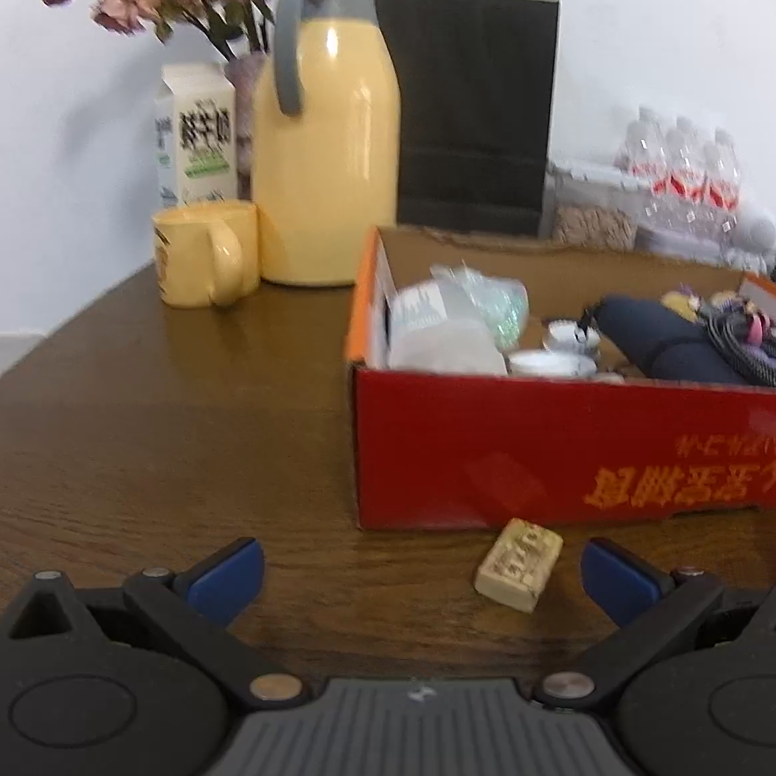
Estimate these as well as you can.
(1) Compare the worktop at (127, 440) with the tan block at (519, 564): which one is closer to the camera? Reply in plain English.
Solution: Looking at the worktop at (127, 440) and the tan block at (519, 564), what sits nearer the lens is the tan block.
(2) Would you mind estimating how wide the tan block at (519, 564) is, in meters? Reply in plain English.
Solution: Width-wise, the tan block at (519, 564) comes in at 0.023 meters.
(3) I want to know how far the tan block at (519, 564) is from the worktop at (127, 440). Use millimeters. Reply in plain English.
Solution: The distance from the tan block at (519, 564) to the worktop at (127, 440) is 203 millimeters.
